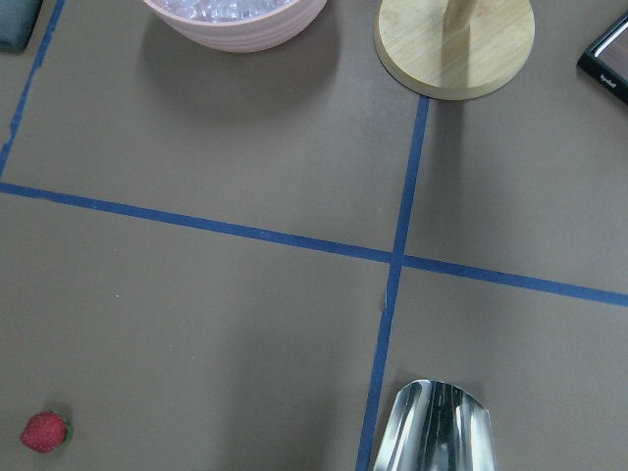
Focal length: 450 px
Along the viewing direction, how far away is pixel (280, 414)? About 38.0 centimeters.
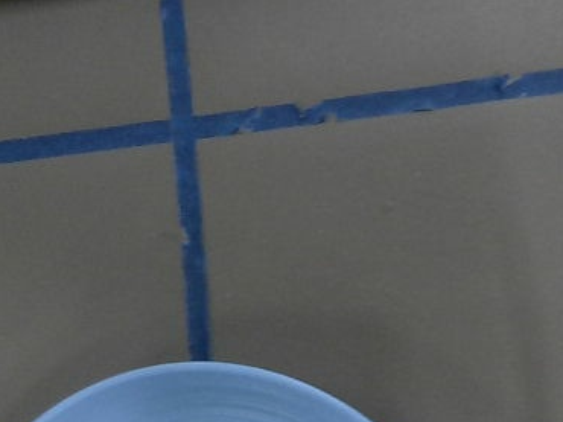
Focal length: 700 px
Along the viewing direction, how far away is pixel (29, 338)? About 29.4 centimeters.
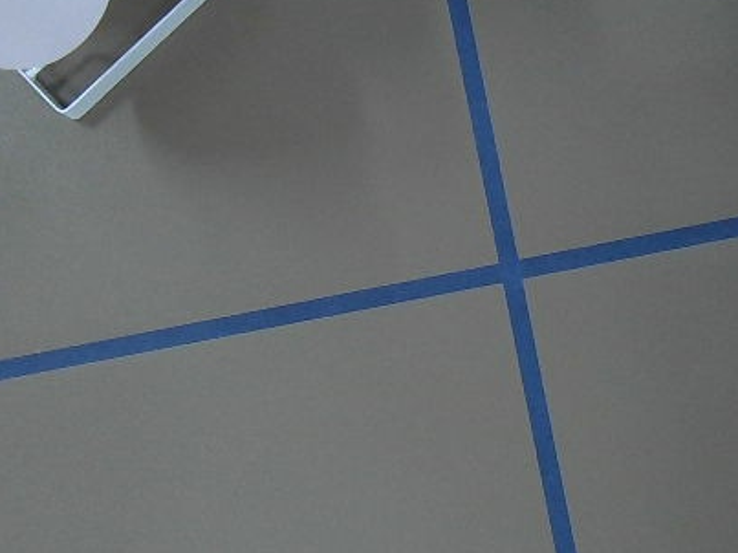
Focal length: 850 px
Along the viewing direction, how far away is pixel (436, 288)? About 42.9 centimeters.
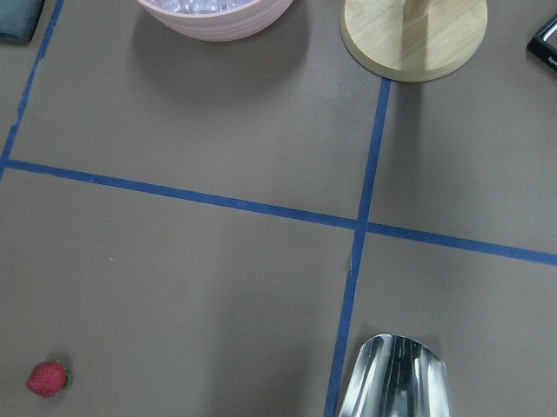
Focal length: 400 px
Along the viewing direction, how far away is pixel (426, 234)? About 38.4 centimeters.
